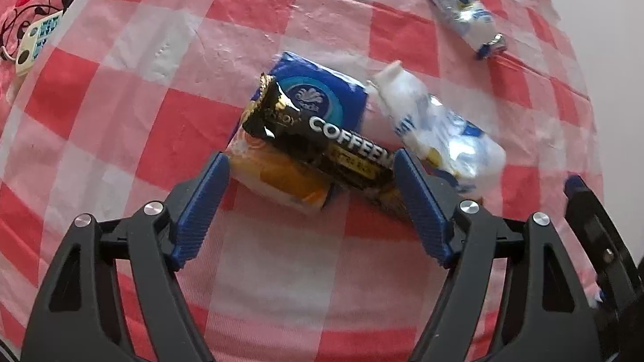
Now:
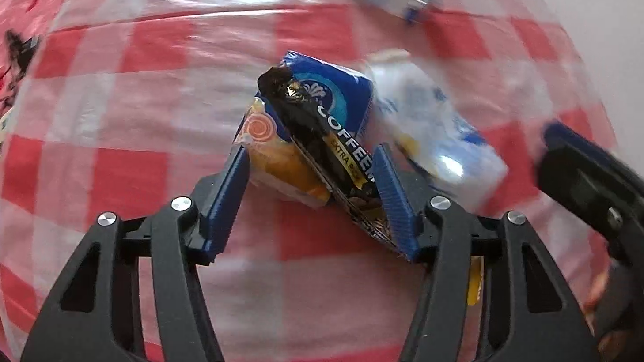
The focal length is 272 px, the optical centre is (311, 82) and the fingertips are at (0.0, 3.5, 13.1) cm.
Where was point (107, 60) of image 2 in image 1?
[194, 1]
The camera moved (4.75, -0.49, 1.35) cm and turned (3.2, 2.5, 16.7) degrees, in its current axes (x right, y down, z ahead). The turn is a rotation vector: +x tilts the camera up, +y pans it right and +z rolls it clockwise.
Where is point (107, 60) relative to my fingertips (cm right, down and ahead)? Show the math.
Match in image 1: (194, 1)
Lens distortion: too large to triangulate
Depth ≈ 16.0 cm
Right of the camera ≈ -15.2 cm
Down from the camera ≈ -1.6 cm
Offset = (right, down, depth) - fingertips = (-15.2, -1.6, 16.0) - (0.0, 3.5, 13.1) = (-15.2, -5.1, 2.9) cm
Between the fingers? no
